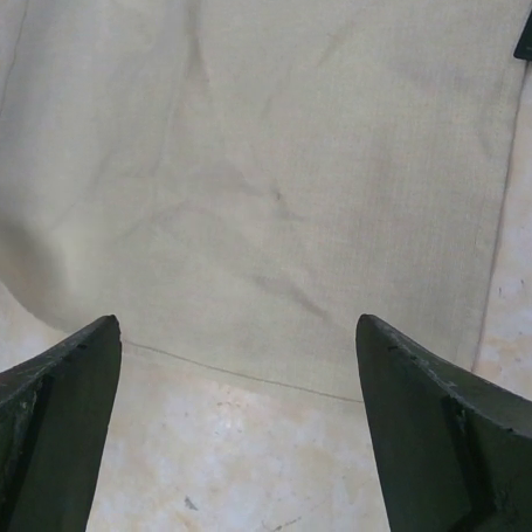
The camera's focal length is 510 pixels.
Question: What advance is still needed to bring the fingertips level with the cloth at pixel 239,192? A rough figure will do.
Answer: 19 centimeters

